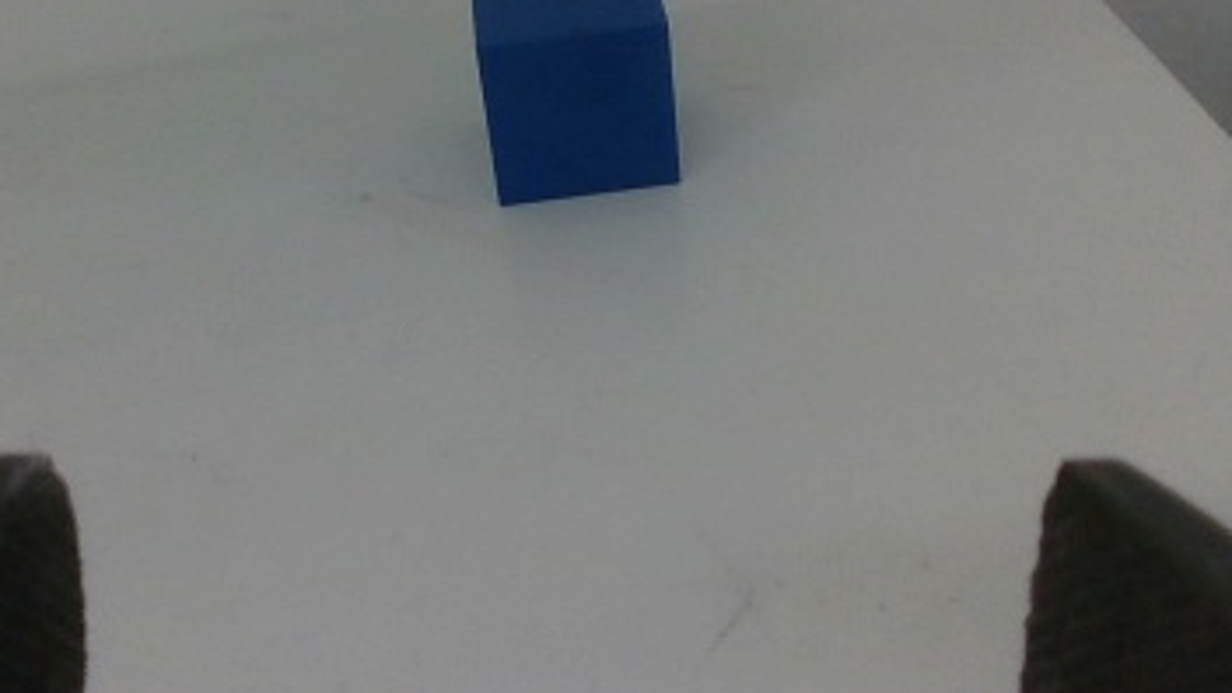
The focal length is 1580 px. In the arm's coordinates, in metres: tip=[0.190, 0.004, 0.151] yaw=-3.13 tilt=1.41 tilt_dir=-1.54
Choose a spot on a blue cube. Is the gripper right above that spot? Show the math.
Blue cube: at (575, 75)
Going straight down, the gripper lands: below the image
Gap right in the image ≈ 0.006 m
Gap up in the image ≈ 0.281 m
Image right, in the arm's axes = (cos(yaw), sin(yaw)) = (cos(-3.13), sin(-3.13)) = (-1.000, -0.012)
Image up, in the arm's axes = (-sin(yaw), cos(yaw)) = (0.012, -1.000)
Move = gap right × image right + gap up × image up = 0.006 × (-1.000, -0.012) + 0.281 × (0.012, -1.000) = (-0.003, -0.281) m
New position = tip + move = (0.190, 0.004) + (-0.003, -0.281) = (0.187, -0.277) m
Distance to move = √((-0.003)² + (-0.281)²) = 0.281 m
Lined up (within 0.02 m)? 0.281 ≥ 0.02, so no
